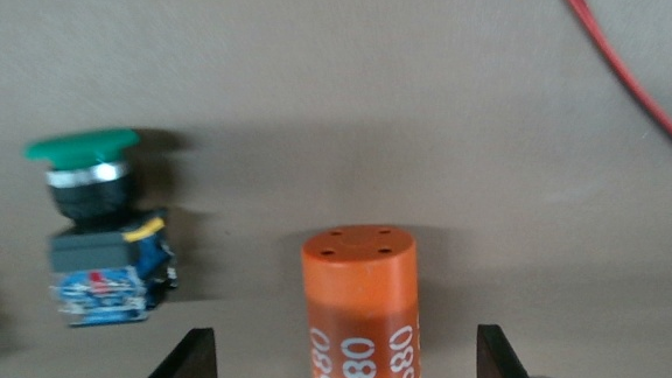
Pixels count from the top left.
how far till the fingertips are even with the green-capped button at [97, 231]
In mm, please.
16 mm.
Lateral shift needed to align the end effector with the orange cylinder at [363, 331]? In mm, please.
6 mm right.
How far must I translate sideways so my jaws align with the green-capped button at [97, 231]? In mm, please.
100 mm left.
